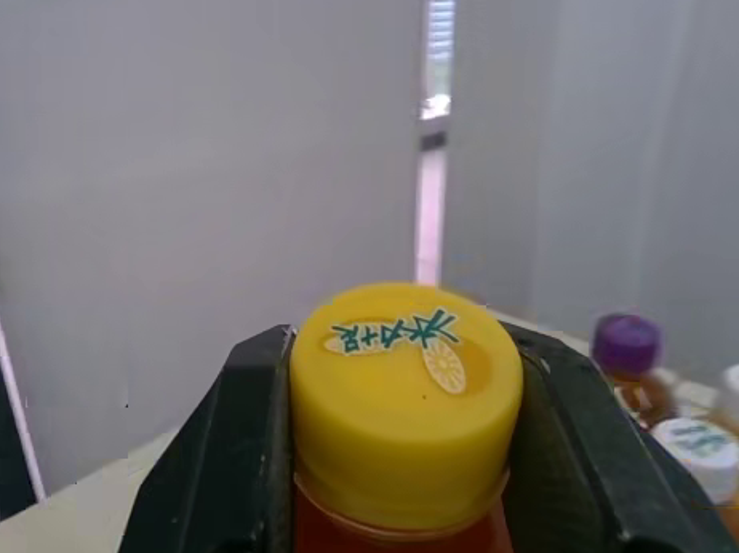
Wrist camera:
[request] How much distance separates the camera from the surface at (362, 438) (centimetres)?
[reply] 7.2 centimetres
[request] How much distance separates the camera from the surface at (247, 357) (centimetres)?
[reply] 8.1 centimetres
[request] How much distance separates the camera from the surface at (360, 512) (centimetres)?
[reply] 7.9 centimetres
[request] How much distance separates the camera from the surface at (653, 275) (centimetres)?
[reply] 100.1 centimetres
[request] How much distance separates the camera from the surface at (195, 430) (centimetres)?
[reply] 6.8 centimetres
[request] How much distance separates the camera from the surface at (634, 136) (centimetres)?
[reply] 94.8 centimetres
